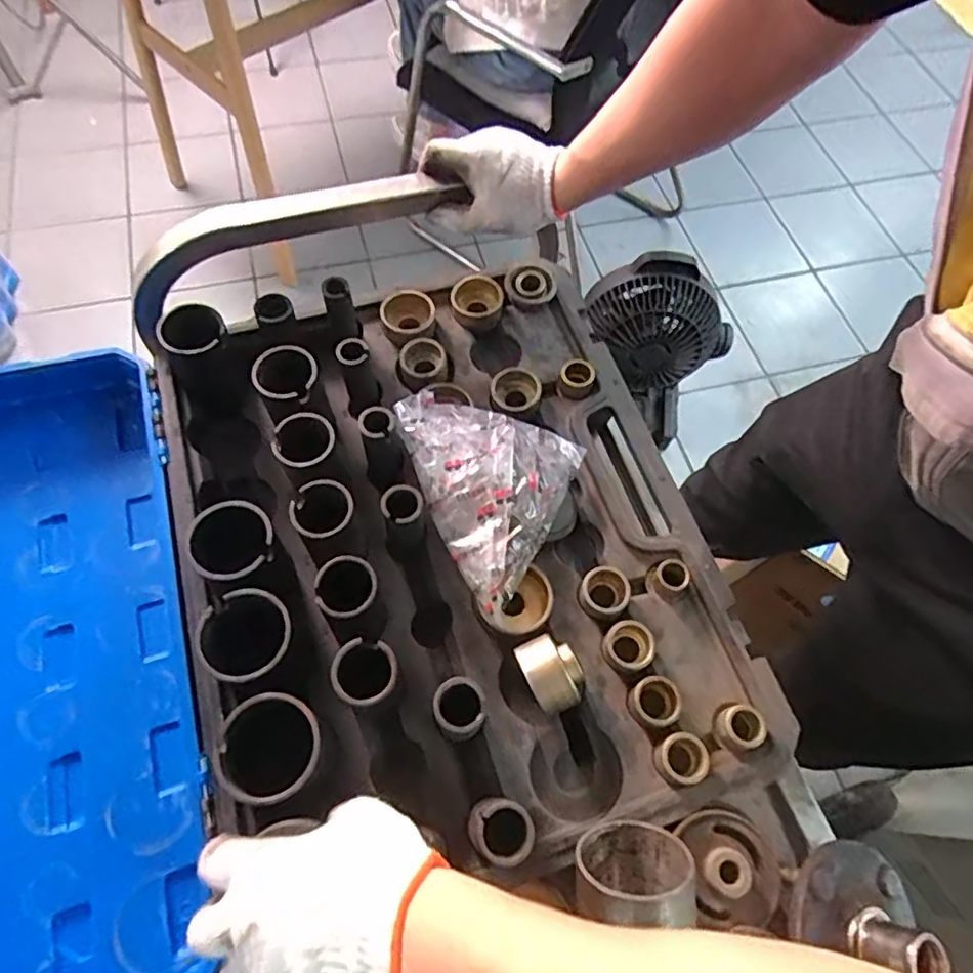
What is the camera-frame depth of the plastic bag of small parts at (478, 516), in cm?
52.1
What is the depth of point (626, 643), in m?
0.480
